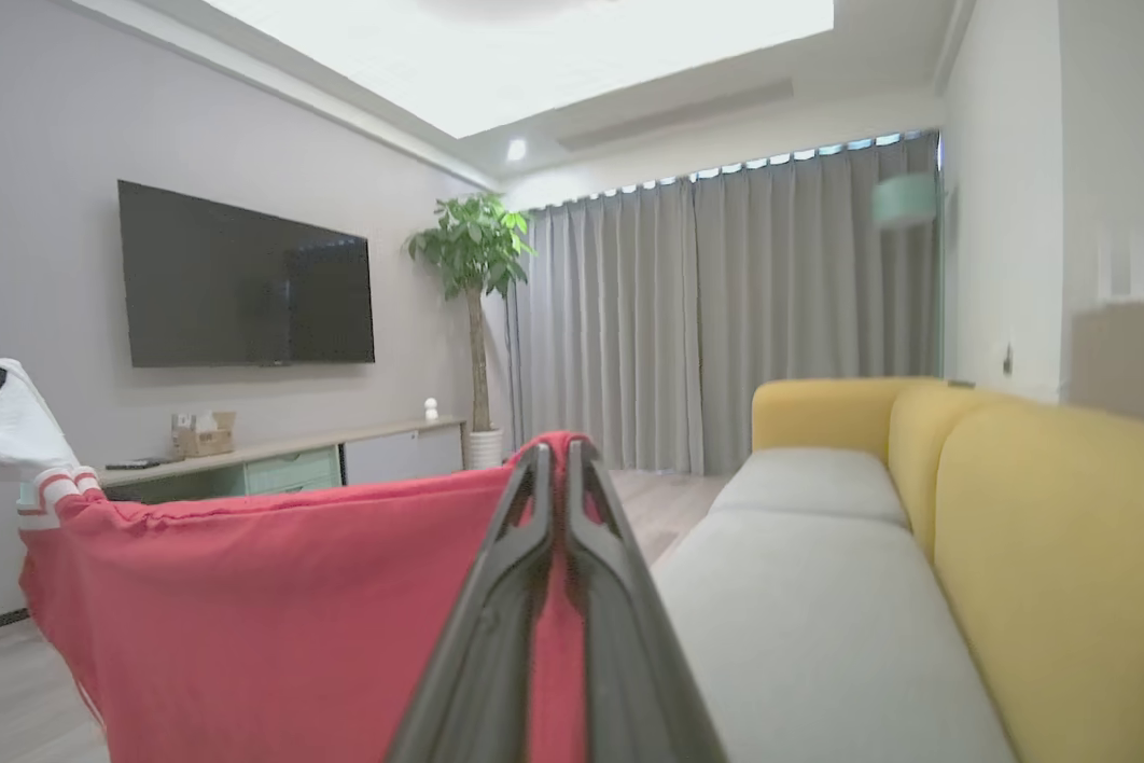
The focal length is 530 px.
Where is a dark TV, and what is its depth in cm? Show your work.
Location: (246, 281)
Edge pixels: (124, 274), (369, 269)
Size in the image = sqrt((369 - 124)^2 + (274 - 269)^2) = 245 px
Physical size ≈ 119.1 cm
Depth = focal length * physical size / size in the image = 530 * 119.1 / 245 = 257.6 cm
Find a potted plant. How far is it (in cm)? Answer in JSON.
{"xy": [475, 247], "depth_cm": 347.0}
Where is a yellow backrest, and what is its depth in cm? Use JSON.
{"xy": [1088, 556], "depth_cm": 52.5}
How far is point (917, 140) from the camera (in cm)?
304.0
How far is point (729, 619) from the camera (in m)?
0.892
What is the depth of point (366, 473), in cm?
265.9
